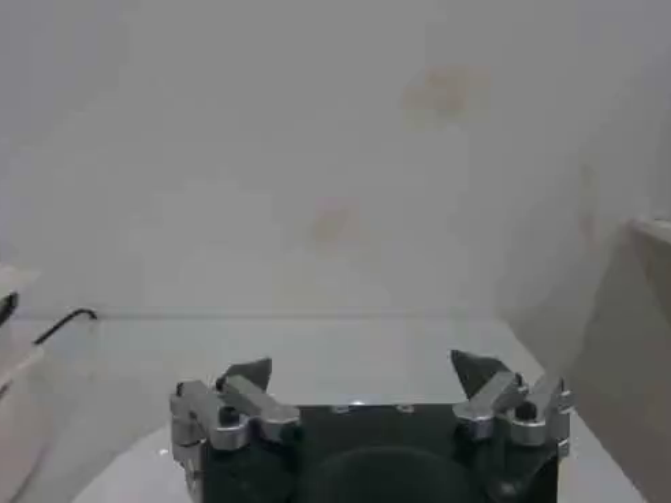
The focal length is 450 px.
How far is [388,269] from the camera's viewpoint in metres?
0.659

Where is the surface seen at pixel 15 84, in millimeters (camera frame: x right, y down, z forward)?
(-416, -217, 581)

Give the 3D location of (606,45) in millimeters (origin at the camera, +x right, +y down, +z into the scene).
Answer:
(354, -268, 575)

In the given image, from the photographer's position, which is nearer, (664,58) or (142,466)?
(142,466)

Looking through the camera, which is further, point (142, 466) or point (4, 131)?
point (4, 131)

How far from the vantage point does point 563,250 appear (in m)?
0.652

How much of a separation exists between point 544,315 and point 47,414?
2.194ft

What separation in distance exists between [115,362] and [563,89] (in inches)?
26.99

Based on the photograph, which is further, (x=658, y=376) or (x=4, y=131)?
(x=658, y=376)

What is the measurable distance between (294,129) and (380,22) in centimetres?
17.2

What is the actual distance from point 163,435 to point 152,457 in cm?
2.2

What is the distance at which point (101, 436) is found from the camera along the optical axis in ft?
1.432

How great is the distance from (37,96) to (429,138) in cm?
52.2

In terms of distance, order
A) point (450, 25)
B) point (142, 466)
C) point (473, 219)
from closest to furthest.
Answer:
point (142, 466)
point (450, 25)
point (473, 219)

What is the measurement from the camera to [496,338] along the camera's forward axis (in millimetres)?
621

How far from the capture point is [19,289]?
31.5 centimetres

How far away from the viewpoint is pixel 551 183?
62.6 centimetres

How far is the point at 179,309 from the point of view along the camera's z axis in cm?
67.5

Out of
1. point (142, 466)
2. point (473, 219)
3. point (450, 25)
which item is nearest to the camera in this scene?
point (142, 466)

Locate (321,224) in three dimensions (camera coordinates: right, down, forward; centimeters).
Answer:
(-1.9, -3.8, 64.0)

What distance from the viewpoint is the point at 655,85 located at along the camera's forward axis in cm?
58.9

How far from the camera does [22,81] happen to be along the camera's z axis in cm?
58.0

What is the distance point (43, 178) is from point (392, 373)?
0.542 meters
